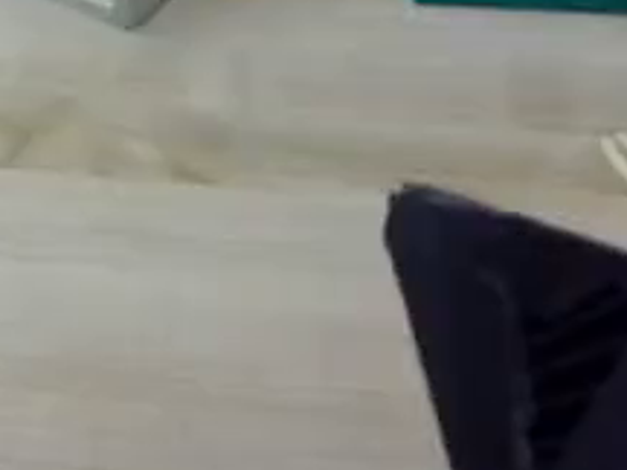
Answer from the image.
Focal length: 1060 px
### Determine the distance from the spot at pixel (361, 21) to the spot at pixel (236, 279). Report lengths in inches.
Roughly 6.7 inches.

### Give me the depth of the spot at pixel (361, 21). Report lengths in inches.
Roughly 20.5 inches from the viewpoint.

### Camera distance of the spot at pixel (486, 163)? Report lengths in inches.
18.6 inches from the camera.

